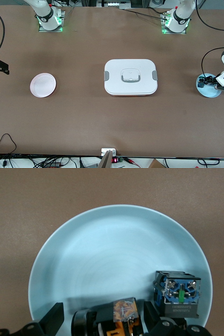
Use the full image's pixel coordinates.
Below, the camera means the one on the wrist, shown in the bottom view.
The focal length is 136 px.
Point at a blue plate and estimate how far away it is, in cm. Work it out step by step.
Position in the image: (104, 237)
Endpoints: (30, 274), (207, 262)
Apparent size = sqrt((207 - 30)^2 + (274 - 262)^2) = 177 px
True size ≈ 17.3 cm
Depth = focal length * true size / apparent size = 136 * 17.3 / 177 = 13.3 cm
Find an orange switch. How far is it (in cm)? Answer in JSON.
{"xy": [123, 314], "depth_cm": 12.6}
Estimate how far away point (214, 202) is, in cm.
14.3
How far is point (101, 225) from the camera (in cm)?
14.2
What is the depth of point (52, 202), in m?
0.142
